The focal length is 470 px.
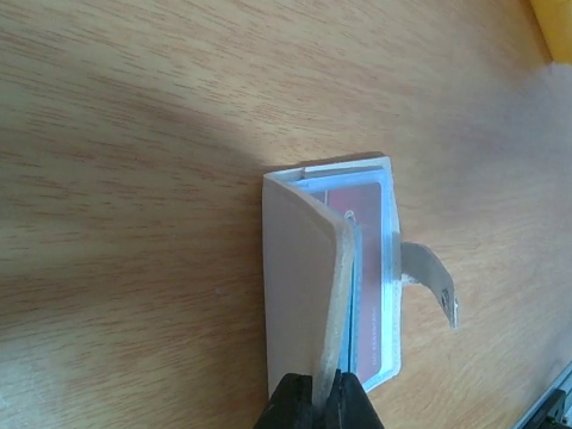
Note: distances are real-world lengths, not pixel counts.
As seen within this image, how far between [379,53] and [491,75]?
12.9cm

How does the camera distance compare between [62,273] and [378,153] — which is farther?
[378,153]

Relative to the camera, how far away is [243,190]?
15.0cm

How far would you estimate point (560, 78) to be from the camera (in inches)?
15.95

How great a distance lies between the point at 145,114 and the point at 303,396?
8.2 centimetres

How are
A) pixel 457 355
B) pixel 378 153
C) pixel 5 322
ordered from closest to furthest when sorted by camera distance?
pixel 5 322, pixel 378 153, pixel 457 355

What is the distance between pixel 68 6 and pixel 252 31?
2.15 inches

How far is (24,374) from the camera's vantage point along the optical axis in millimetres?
108

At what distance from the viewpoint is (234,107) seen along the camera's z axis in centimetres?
14.4

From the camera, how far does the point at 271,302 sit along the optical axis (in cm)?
14.5

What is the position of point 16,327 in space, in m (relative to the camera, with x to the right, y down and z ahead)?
(-0.060, 0.025, 0.106)

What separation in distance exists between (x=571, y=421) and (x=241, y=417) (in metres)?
0.66

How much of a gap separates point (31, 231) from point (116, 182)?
0.02 metres

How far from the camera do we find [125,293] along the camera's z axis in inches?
4.88

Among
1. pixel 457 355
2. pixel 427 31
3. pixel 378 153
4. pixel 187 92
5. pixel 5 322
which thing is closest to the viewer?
pixel 5 322

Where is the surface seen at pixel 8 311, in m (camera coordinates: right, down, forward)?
(-0.060, 0.021, 0.104)

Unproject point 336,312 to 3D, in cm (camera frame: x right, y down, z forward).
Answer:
(1.0, 2.0, 9.2)

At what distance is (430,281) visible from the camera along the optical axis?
201mm

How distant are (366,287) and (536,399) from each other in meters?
0.40

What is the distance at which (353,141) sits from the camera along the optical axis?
190 millimetres

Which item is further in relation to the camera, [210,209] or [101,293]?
[210,209]

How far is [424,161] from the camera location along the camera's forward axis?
0.23 meters

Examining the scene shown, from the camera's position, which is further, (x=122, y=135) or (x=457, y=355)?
(x=457, y=355)
